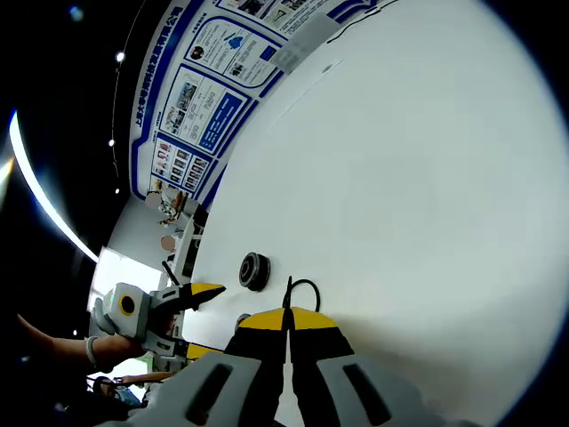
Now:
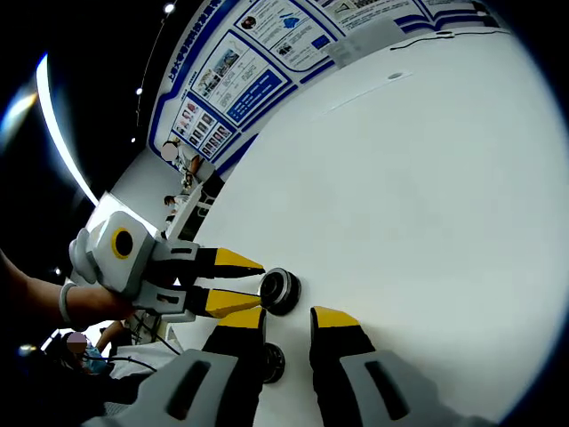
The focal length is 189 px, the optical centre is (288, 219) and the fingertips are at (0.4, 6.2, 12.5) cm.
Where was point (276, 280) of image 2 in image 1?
[248, 262]
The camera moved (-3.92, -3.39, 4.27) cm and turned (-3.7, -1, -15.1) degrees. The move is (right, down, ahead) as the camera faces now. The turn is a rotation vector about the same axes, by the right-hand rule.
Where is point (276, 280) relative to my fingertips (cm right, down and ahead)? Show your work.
Match in image 1: (248, 262)
Lens distortion: small
Without the rotation = (248, 262) rotated by (3.7, 1, 15.1) degrees = (244, 238)
Shift in y = 238 - 280 = -42 px
Pixels from centre = 238 - 219 = 19 px
Depth = (focal length * move down - pixels from centre * move ahead) / shift = (189 * (-3.39) - 19 * 4.27) / (-42) = (-640.71 - 81.13) / (-42) = -721.84 / (-42) = 17.2 cm
Right of the camera: about -1.1 cm
Down from the camera: about 5.8 cm
Offset = (right, down, depth) - fingertips = (-1.1, 5.8, 17.2) - (0.4, 6.2, 12.5) = (-1.5, -0.4, 4.7) cm
Between the fingers? no
